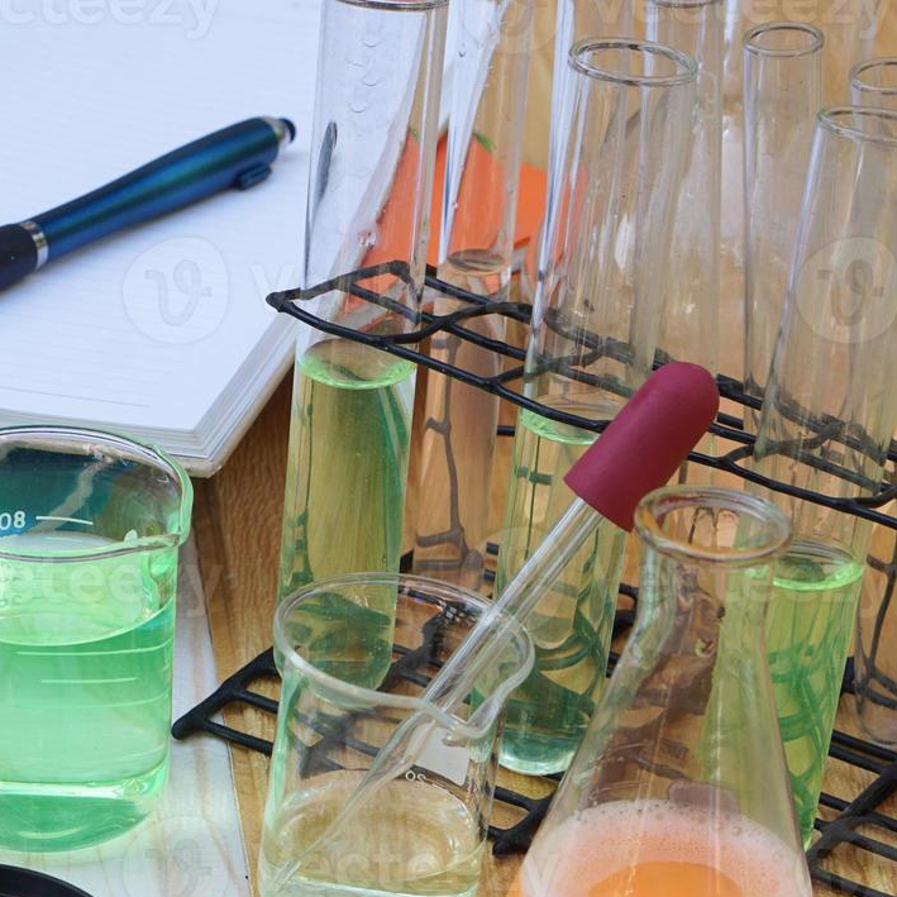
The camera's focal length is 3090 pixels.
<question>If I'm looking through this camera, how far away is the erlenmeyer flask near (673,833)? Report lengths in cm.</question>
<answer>About 54.8 cm from the camera.</answer>
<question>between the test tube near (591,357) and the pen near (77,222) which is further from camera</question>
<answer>That would be the pen.</answer>
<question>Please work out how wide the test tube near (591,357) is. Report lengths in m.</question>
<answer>About 0.024 m across.</answer>
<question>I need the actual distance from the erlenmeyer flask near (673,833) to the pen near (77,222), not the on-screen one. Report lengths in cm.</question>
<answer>That's roughly 25.5 cm.</answer>
